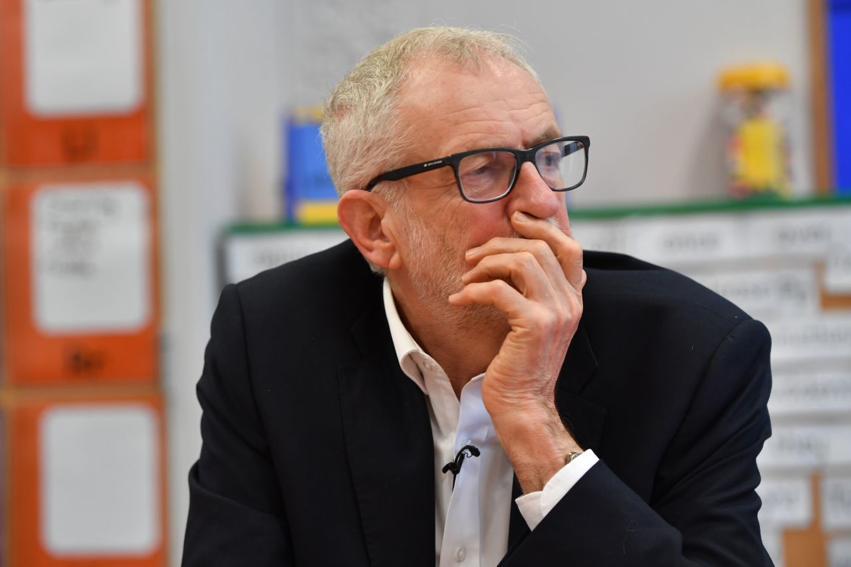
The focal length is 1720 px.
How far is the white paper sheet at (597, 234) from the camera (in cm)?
510.5
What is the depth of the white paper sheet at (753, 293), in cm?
498.8
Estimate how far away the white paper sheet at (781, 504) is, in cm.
499.2
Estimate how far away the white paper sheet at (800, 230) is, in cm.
494.5
